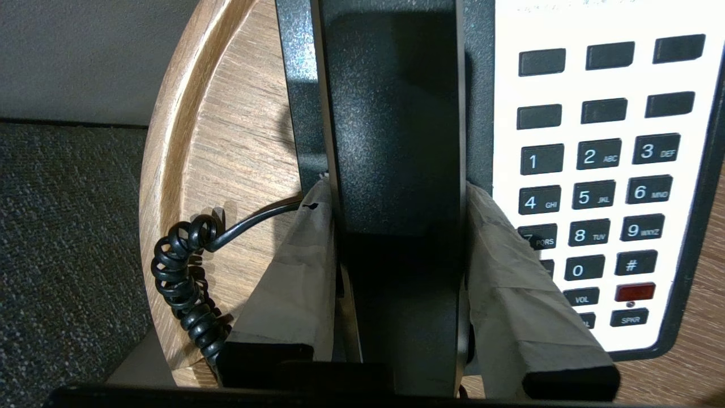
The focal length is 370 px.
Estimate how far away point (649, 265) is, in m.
0.158
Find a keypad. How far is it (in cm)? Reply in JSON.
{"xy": [597, 154], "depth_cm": 14.7}
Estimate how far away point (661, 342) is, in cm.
16.7
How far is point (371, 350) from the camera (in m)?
0.132
